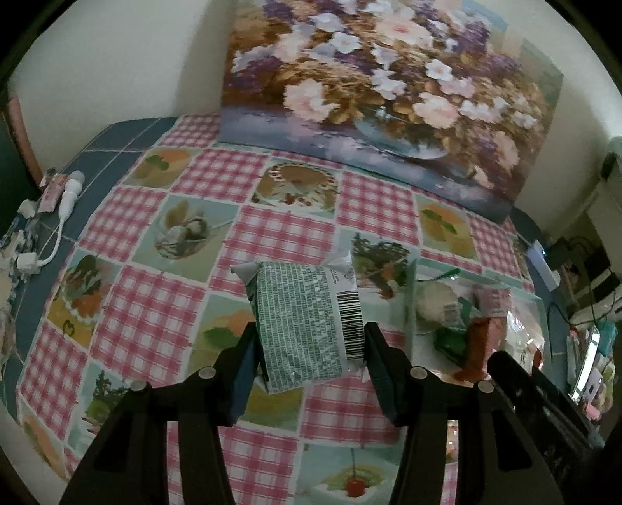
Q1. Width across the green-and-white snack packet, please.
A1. 4.8 cm

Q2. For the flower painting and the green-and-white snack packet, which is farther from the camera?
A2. The flower painting

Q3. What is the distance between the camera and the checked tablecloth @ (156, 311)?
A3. 21.2 cm

